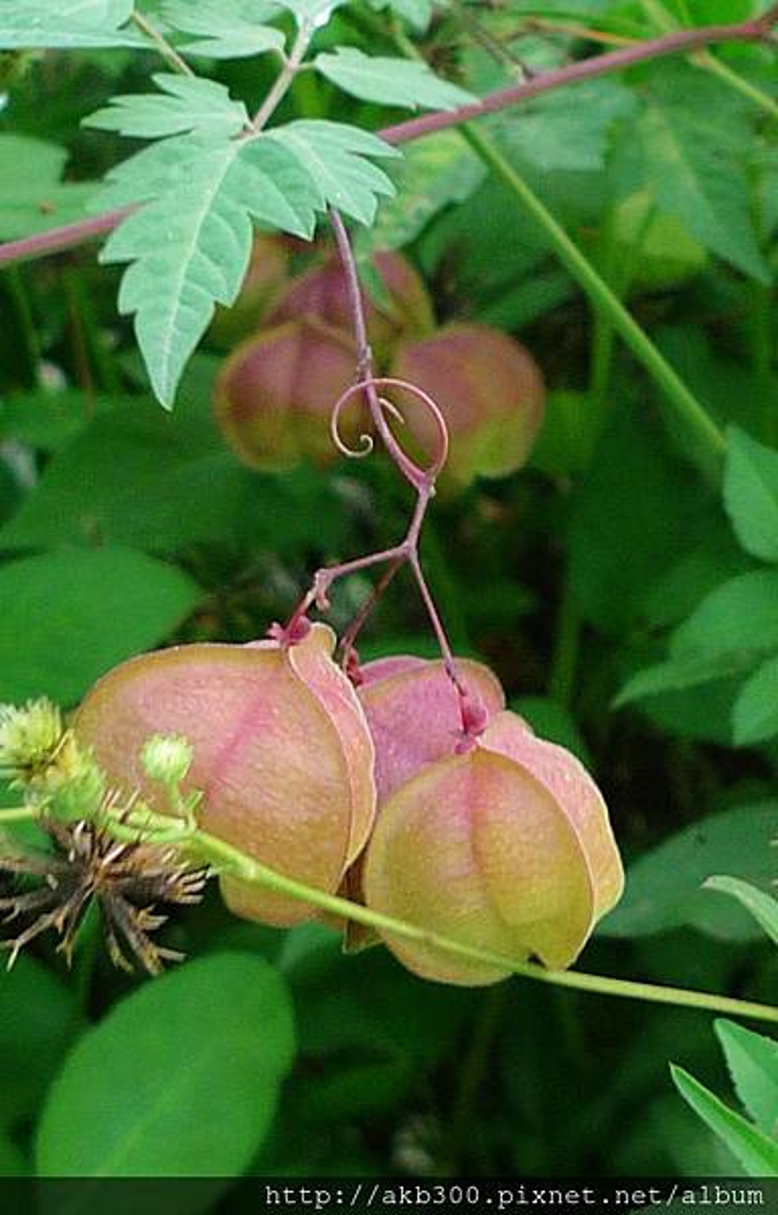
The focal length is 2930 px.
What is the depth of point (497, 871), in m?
0.274
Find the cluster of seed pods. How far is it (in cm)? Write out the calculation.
Location: (375, 794)
Edges: (104, 677), (618, 896)
Size in pixels = sqrt((618 - 104)**2 + (896 - 677)**2) = 559 px
True size ~ 5.2 cm
Depth = focal length * true size / size in pixels = 2930 * 5.2 / 559 = 27.3 cm
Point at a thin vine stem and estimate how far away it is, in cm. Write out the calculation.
Location: (604, 300)
Edges: (467, 126), (722, 454)
Size in pixels = sqrt((722 - 467)**2 + (454 - 126)**2) = 415 px
True size ~ 5.3 cm
Depth = focal length * true size / size in pixels = 2930 * 5.3 / 415 = 37.4 cm
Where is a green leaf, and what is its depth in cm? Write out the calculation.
Location: (197, 235)
Edges: (138, 343), (256, 138)
Size in pixels = sqrt((256 - 138)**2 + (343 - 138)**2) = 237 px
True size ~ 2.2 cm
Depth = focal length * true size / size in pixels = 2930 * 2.2 / 237 = 27.2 cm
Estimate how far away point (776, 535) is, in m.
0.351
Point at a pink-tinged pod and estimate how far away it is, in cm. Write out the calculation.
Location: (250, 754)
Edges: (132, 661), (363, 847)
Size in pixels = sqrt((363 - 132)**2 + (847 - 661)**2) = 297 px
True size ~ 2.7 cm
Depth = focal length * true size / size in pixels = 2930 * 2.7 / 297 = 26.6 cm
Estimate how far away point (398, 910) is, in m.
0.274
